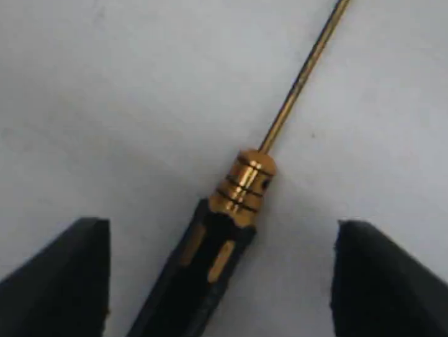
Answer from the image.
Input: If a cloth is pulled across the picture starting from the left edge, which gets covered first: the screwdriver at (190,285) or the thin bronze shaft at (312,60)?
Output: the screwdriver
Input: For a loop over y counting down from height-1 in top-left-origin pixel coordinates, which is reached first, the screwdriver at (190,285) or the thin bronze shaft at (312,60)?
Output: the screwdriver
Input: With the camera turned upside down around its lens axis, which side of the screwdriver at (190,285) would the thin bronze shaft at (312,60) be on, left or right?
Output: left
